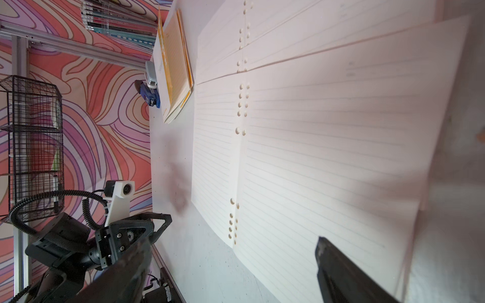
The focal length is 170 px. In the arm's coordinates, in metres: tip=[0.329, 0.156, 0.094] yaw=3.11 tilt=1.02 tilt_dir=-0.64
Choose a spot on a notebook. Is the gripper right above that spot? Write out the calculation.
Notebook: pixel (317, 129)
Going straight down, the gripper lands at: (312, 219)
Offset right in the image ≈ 0.008 m
Offset up in the image ≈ 0.069 m
Image right, in the arm's axes = (cos(yaw), sin(yaw)) = (cos(3.11), sin(3.11)) = (-1.000, 0.032)
Image up, in the arm's axes = (-sin(yaw), cos(yaw)) = (-0.032, -1.000)
Move = offset right × image right + offset up × image up = 0.008 × (-1.000, 0.032) + 0.069 × (-0.032, -1.000) = (-0.010, -0.069) m
Goal = tip + move = (0.329, 0.156) + (-0.010, -0.069) = (0.319, 0.087) m
Length of the move = √((-0.010)² + (-0.069)²) = 0.070 m
Lined up (within 0.02 m)? 0.070 ≥ 0.02, so no
